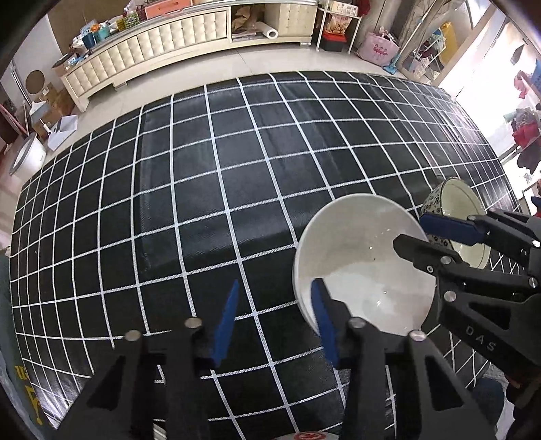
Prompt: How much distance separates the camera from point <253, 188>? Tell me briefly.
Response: The camera is 20.7cm from point <253, 188>.

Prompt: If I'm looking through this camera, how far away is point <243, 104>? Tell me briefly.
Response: It's 25.2cm away.

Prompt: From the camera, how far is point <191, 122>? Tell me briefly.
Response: About 23.7cm from the camera.

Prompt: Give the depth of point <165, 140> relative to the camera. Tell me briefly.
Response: It's about 22.5cm away.

